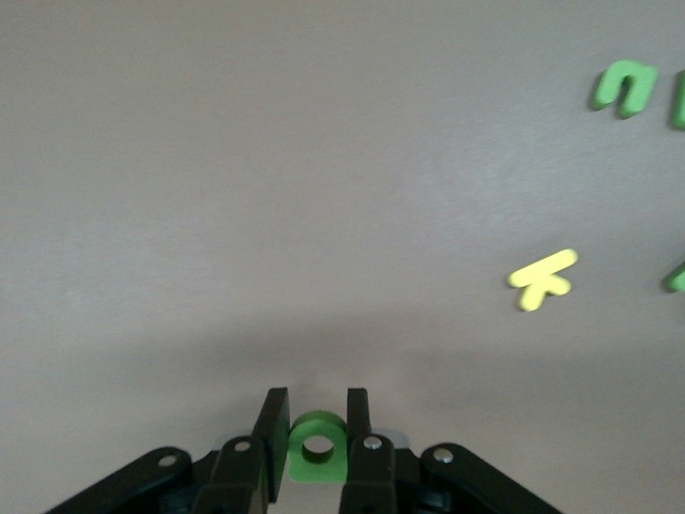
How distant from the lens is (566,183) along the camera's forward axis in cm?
21.9

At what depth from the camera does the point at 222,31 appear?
0.24 m

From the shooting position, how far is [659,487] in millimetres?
212

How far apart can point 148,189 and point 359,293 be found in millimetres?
140

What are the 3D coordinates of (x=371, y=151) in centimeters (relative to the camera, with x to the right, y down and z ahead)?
(1.5, -6.0, 23.1)

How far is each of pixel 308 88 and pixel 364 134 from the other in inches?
1.66

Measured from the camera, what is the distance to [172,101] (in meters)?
0.24

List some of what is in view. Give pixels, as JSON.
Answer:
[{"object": "green letter", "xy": [317, 449]}]

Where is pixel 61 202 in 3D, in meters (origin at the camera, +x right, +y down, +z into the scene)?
(-0.175, -0.034, 0.253)

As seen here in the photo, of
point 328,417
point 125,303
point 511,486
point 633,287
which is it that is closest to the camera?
point 511,486

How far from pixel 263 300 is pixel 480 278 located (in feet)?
0.40

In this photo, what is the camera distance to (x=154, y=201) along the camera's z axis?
0.25 m

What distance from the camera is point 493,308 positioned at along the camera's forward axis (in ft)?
0.73

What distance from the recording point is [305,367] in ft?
0.77

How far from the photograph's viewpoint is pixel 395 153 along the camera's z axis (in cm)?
23.0

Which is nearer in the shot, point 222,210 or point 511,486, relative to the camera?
point 511,486

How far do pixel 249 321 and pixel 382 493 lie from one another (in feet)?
0.53

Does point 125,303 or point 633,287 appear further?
point 125,303
